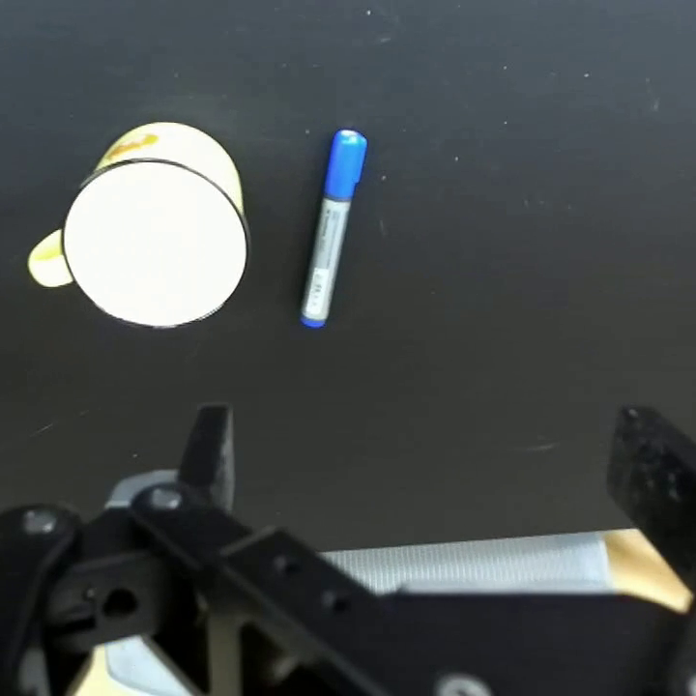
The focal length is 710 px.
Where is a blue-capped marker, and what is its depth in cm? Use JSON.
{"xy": [348, 151], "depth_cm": 41.7}
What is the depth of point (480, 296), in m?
0.498
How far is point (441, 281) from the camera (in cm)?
48.9
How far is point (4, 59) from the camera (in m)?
0.393
